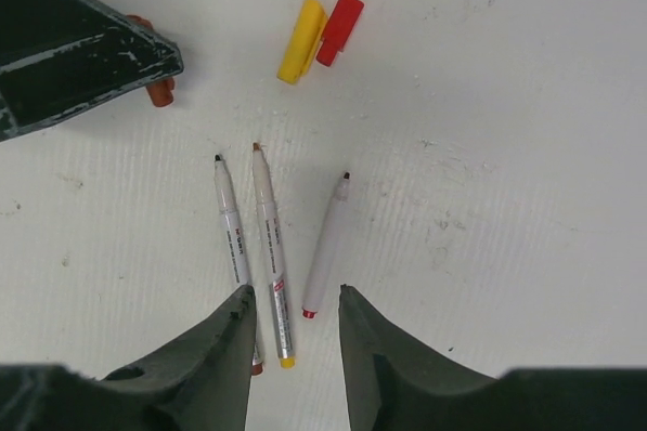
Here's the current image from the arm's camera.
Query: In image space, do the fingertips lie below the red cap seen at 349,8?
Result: yes
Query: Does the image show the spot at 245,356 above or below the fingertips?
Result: below
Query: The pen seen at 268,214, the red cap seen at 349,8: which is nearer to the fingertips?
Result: pen
